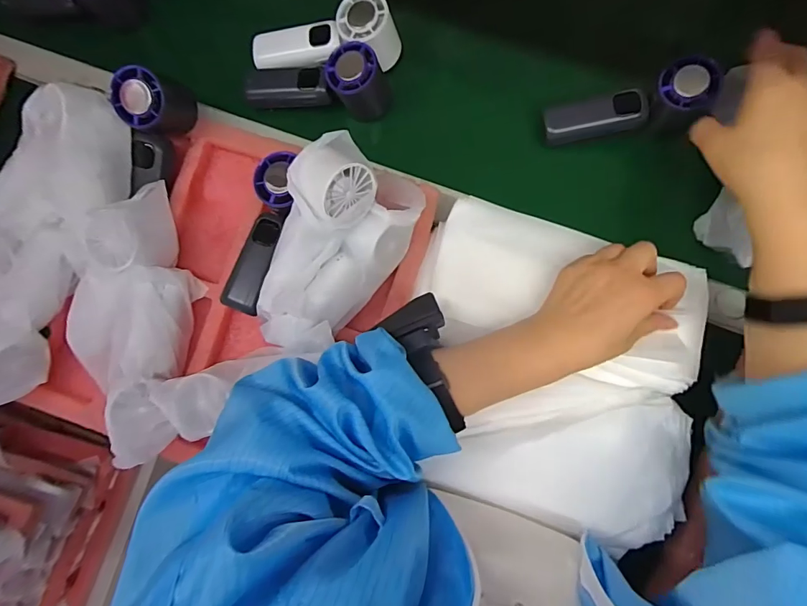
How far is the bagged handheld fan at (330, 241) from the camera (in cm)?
36.7
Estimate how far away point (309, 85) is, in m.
0.435
